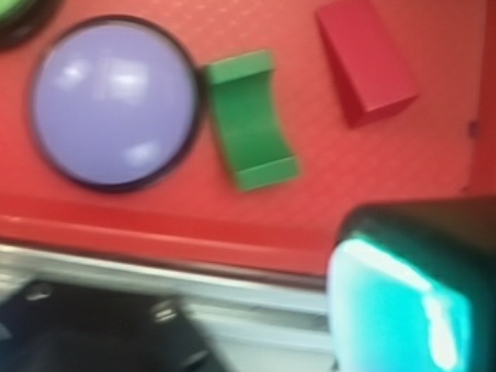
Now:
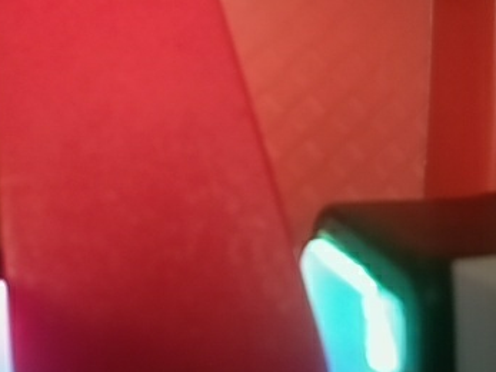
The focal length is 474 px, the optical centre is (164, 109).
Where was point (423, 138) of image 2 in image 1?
[477, 78]
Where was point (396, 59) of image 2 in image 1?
[466, 38]
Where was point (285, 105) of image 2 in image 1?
[412, 55]
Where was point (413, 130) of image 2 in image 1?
[473, 74]
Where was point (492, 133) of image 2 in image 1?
out of view
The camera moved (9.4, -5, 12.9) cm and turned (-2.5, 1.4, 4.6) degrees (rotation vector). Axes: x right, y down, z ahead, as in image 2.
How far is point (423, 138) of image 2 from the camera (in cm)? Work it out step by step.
In image 1: (477, 78)
Lens distortion: too large to triangulate
Estimated depth ≈ 13.0 cm
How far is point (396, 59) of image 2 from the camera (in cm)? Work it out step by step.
In image 1: (466, 38)
Lens distortion: too large to triangulate
Estimated depth ≈ 12.9 cm
